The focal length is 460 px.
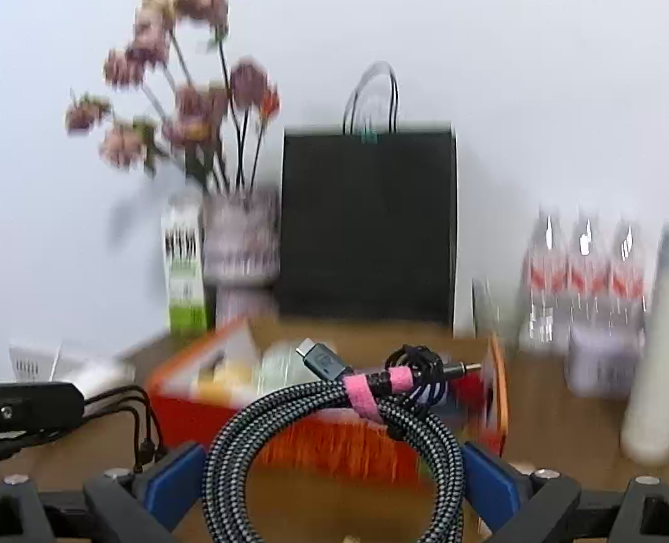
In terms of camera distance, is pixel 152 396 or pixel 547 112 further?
pixel 547 112

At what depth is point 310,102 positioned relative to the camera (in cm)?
76.7

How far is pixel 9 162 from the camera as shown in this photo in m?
1.030

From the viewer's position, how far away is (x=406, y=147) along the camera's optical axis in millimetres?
630

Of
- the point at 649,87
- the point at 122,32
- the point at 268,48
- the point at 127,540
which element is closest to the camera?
the point at 127,540

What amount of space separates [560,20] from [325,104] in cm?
42.7

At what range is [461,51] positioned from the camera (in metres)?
0.677

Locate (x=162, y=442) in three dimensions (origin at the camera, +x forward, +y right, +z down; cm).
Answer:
(42.5, -17.6, 16.9)

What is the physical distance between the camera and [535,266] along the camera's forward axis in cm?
66.9

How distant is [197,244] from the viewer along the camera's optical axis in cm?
77.1

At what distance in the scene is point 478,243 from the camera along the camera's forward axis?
2.397 feet

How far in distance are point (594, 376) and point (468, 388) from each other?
0.225 meters

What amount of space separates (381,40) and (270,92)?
0.261 metres

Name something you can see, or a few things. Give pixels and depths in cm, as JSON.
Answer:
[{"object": "black paper bag", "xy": [368, 220], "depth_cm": 66.3}, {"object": "wooden desk", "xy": [582, 407], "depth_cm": 49.8}, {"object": "orange cardboard box", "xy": [332, 445], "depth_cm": 37.1}]

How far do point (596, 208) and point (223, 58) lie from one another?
0.693 m

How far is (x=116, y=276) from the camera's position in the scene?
0.973 m

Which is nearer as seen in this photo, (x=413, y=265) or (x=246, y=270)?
(x=413, y=265)

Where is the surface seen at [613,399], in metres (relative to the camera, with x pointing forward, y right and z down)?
(0.514, 0.368, 0.156)
